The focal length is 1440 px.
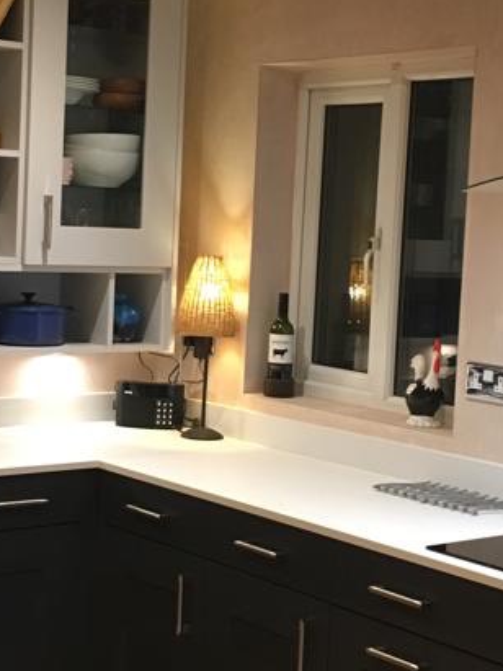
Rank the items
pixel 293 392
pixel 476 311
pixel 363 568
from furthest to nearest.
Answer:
1. pixel 293 392
2. pixel 476 311
3. pixel 363 568

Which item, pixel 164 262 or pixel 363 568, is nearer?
pixel 363 568

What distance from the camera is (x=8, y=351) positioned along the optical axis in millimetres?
4258

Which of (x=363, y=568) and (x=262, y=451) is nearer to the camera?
(x=363, y=568)

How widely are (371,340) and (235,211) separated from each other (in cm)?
62

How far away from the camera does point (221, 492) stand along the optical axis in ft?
11.6

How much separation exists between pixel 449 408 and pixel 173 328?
1028 mm

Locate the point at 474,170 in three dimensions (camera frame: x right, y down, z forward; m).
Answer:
(0.57, -0.42, 3.72)

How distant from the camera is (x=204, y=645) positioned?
3595mm

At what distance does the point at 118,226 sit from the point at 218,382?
61 centimetres

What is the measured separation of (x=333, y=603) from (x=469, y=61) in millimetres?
1560

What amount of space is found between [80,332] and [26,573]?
0.96 metres

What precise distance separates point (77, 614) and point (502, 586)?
150cm

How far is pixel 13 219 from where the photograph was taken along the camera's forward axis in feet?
13.6

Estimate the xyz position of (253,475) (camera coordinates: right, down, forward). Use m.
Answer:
(0.01, 0.37, 3.78)

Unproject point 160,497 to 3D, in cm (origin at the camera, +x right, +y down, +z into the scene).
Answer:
(-23, 42, 372)

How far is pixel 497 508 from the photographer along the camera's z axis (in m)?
3.47

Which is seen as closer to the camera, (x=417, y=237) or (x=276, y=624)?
(x=276, y=624)

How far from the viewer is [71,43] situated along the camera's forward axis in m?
4.19

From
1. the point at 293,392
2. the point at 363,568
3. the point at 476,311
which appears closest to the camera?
the point at 363,568

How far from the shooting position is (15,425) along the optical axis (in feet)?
14.6

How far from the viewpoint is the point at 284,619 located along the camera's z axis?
3349 mm

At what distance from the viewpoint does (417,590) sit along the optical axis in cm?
300
